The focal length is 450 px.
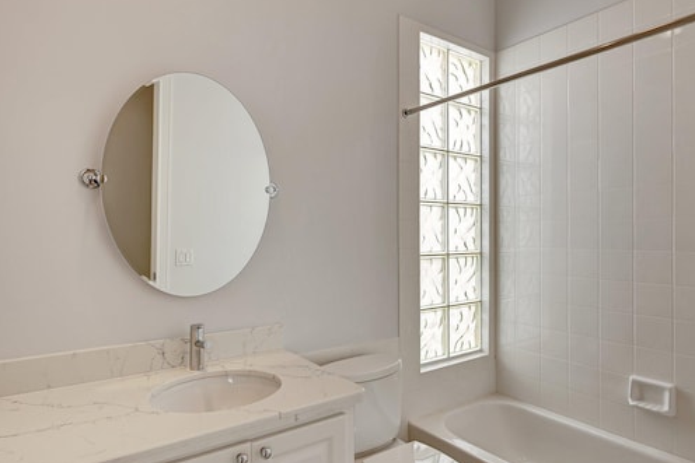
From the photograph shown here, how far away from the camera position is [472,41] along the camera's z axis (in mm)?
2376

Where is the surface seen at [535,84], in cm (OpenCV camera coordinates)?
(93, -73, 229)

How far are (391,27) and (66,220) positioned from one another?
1522 mm

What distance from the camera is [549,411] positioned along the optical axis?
2230mm

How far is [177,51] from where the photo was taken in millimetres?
1451

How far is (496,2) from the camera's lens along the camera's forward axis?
249 cm

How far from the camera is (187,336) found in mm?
1444

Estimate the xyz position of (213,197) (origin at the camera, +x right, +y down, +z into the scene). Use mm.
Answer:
(-456, -114, 1516)

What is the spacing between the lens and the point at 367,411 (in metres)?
1.70

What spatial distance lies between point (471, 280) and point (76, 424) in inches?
76.7

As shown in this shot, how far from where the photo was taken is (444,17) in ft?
7.33

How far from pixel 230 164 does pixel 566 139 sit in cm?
157

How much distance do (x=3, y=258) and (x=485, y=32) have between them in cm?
237

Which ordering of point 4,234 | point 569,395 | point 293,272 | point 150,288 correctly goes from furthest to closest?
point 569,395
point 293,272
point 150,288
point 4,234

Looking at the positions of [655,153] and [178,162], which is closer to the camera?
[178,162]

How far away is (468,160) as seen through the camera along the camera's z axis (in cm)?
244

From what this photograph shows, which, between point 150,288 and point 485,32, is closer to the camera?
point 150,288

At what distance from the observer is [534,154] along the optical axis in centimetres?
230

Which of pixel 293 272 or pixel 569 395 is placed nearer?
pixel 293 272

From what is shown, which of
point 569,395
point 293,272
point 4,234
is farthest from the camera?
point 569,395

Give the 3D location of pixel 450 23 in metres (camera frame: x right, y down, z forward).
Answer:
(0.50, -1.02, 2.26)

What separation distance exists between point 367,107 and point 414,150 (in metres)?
0.31

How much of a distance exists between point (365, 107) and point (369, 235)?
1.79 feet
